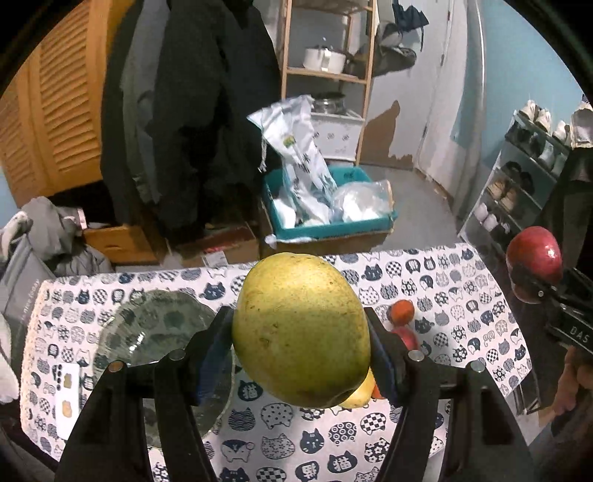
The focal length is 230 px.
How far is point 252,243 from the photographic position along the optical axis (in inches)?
29.96

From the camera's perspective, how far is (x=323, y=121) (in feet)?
2.139

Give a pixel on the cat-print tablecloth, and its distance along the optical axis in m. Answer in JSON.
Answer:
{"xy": [445, 289], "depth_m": 0.426}

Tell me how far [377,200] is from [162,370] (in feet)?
2.071

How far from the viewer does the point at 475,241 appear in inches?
41.95

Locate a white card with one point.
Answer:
(67,393)

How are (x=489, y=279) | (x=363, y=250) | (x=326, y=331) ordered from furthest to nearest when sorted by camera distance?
1. (x=363, y=250)
2. (x=489, y=279)
3. (x=326, y=331)

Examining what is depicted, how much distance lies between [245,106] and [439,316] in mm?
644

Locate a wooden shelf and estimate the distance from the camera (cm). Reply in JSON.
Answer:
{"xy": [345, 77], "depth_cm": 57.9}

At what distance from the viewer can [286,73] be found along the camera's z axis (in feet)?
1.807

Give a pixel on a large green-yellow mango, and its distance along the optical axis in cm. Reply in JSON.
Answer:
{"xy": [300, 326], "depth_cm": 8.0}

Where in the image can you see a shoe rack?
[519, 185]

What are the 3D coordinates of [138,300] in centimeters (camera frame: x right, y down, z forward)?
(-28.2, 9.0, 33.4)

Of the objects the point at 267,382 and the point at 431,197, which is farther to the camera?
the point at 431,197

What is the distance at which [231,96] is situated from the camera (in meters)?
0.437

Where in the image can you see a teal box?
(330, 223)

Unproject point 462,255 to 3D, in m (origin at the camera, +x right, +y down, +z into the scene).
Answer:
(0.437, 0.014, 0.477)

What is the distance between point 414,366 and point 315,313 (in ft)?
0.141

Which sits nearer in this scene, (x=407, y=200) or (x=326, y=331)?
(x=326, y=331)

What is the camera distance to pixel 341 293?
0.092 m

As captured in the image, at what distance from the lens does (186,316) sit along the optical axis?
0.339m

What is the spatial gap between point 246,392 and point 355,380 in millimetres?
248

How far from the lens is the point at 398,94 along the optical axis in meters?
1.258
